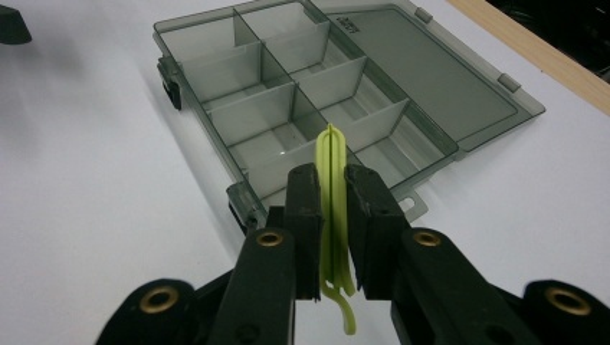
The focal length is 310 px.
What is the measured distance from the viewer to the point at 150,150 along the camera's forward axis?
8.58 inches

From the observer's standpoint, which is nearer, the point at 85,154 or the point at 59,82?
the point at 85,154

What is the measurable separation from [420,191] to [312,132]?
0.089 metres

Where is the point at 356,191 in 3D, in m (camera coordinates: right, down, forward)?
(0.014, 0.005, 0.082)

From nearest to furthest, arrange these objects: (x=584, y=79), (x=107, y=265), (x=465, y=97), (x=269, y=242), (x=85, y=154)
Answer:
1. (x=269, y=242)
2. (x=107, y=265)
3. (x=85, y=154)
4. (x=465, y=97)
5. (x=584, y=79)

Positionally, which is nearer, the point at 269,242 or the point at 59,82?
the point at 269,242

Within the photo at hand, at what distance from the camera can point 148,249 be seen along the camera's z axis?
18.2 centimetres

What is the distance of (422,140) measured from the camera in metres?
0.235

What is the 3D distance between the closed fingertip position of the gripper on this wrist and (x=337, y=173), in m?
0.021

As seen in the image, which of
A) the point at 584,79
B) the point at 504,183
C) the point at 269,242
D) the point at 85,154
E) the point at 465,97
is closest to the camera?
the point at 269,242

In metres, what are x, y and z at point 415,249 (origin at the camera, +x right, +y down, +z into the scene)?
(0.023, 0.016, 0.065)

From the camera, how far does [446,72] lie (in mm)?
298

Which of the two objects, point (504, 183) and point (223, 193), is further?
point (504, 183)

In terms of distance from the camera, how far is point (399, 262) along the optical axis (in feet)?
0.228

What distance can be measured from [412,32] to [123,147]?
0.963ft

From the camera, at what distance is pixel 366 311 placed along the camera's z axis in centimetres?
17.8

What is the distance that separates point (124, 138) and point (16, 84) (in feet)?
0.331

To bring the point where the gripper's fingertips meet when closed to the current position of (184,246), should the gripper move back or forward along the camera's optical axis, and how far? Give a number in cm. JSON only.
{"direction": "forward", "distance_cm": 7.3}

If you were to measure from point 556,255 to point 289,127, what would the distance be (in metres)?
0.206

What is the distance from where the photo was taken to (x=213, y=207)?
201mm

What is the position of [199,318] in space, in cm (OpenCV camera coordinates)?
(-2.1, 2.9, 6.2)

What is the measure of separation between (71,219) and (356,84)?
8.59 inches

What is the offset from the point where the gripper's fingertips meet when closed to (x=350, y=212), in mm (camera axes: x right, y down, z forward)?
(4, 5, -25)

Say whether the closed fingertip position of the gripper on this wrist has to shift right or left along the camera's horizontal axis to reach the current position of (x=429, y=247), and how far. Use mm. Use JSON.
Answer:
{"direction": "right", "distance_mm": 17}

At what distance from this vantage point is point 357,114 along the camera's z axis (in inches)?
10.11

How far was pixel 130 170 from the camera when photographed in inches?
8.20

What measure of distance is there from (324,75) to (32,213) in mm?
204
